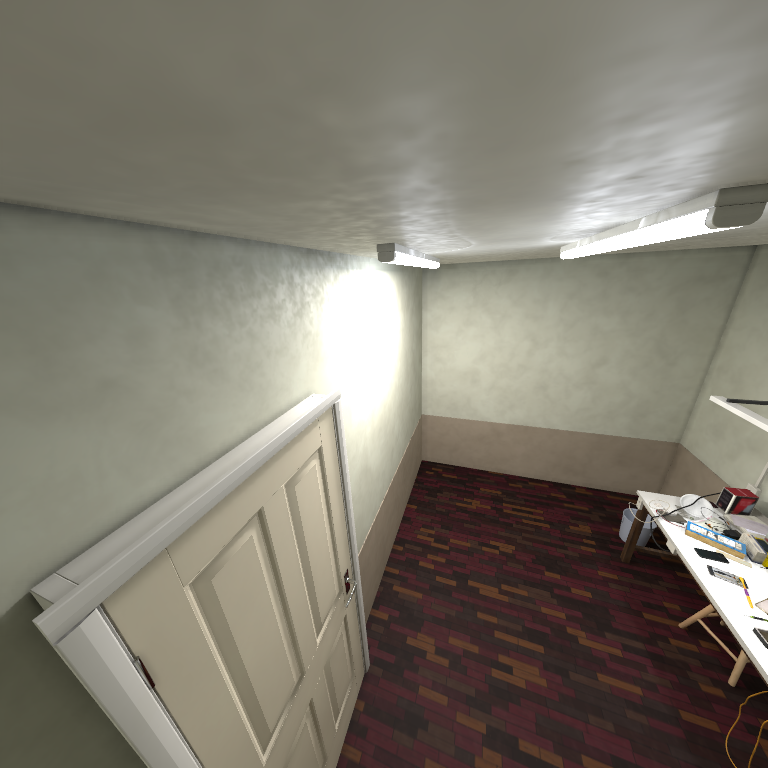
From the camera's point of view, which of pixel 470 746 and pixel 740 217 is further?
pixel 470 746

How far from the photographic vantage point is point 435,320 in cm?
324.7

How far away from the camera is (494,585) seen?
7.680 feet

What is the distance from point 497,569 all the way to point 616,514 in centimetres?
158.6

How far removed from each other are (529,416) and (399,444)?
169.6 centimetres

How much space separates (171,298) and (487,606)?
2.837 metres

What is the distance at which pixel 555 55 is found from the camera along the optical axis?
176mm

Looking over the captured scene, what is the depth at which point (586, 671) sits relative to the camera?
1814mm

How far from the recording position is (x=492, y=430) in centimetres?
348.8

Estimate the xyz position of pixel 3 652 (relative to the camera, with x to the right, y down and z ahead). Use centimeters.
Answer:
(-59.6, 42.0, 43.1)

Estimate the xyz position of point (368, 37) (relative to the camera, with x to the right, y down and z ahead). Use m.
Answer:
(-0.009, -0.197, 0.156)

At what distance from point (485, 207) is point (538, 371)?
2.947 m

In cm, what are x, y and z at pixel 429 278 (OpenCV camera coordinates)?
(51.3, -119.0, 310.6)

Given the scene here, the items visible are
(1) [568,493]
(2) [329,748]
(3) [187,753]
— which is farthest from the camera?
(1) [568,493]

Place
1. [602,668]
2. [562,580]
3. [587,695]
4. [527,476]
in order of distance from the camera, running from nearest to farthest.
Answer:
[587,695] → [602,668] → [562,580] → [527,476]

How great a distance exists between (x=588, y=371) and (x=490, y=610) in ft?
8.040

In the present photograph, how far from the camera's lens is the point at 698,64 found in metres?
0.189

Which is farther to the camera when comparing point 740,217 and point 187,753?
point 187,753

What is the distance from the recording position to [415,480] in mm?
3597

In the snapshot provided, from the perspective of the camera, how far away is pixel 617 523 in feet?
9.373

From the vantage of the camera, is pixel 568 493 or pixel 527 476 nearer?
pixel 568 493

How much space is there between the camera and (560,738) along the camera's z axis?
155.9 centimetres

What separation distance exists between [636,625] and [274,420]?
9.816 ft
